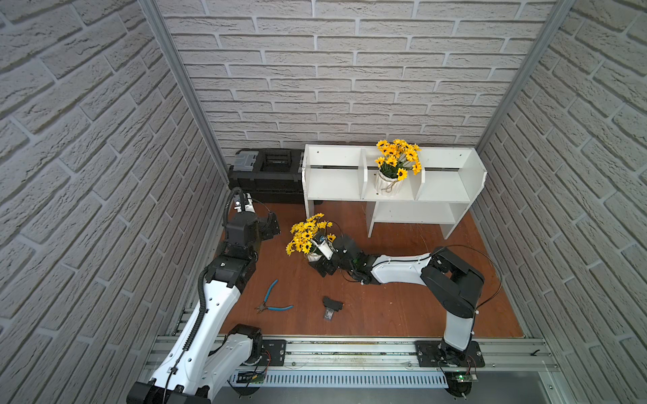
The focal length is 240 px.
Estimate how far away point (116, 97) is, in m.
0.610
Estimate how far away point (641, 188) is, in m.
0.527
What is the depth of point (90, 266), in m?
0.555
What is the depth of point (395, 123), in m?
1.037
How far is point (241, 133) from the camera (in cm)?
108.8
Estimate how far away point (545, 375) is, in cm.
73.2
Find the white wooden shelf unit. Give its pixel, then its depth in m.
(448, 179), 0.902 m
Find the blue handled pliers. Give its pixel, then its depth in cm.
(264, 307), 84.0 cm
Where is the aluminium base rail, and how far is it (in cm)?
(330, 354), 76.8 cm
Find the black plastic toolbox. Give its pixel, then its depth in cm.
(262, 175), 101.6 cm
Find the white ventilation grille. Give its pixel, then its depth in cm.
(345, 379), 72.0 cm
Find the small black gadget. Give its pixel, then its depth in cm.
(331, 307), 83.5 cm
